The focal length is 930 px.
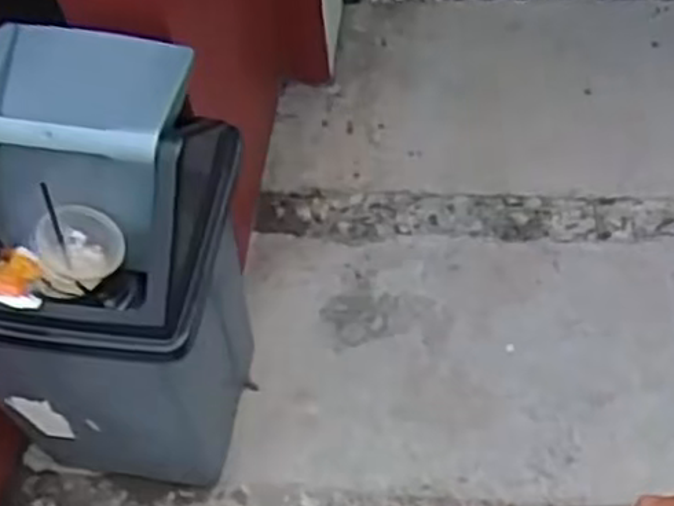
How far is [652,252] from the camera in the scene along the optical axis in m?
1.560

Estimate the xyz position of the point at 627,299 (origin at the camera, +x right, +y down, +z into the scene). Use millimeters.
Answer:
(472, 75, 1507)

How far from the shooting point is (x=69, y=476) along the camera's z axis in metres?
1.431

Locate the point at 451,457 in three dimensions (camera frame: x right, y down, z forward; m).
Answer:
(0.172, 0.306, 1.386)

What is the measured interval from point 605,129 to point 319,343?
0.709 meters

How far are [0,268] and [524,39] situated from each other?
3.868ft

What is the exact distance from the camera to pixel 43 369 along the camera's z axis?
1.196 meters

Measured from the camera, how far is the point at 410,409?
4.693ft

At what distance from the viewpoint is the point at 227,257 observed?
4.580 ft

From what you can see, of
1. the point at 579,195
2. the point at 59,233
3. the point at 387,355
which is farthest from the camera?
the point at 579,195

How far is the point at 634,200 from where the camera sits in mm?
1627

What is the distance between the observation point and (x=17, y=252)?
41.41 inches

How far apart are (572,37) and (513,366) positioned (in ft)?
2.324

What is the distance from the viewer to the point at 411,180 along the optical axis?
176.4 cm

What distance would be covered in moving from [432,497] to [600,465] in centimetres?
25.1

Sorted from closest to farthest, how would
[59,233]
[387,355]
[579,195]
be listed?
[59,233] → [387,355] → [579,195]

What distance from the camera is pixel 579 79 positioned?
1.751 meters

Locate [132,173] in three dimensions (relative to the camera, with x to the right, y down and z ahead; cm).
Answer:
(-21.2, -8.2, 96.4)

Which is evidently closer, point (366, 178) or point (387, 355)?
point (387, 355)

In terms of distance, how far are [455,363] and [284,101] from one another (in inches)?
25.75

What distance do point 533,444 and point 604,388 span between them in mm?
145

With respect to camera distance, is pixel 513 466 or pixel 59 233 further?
pixel 513 466

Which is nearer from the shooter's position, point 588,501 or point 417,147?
point 588,501
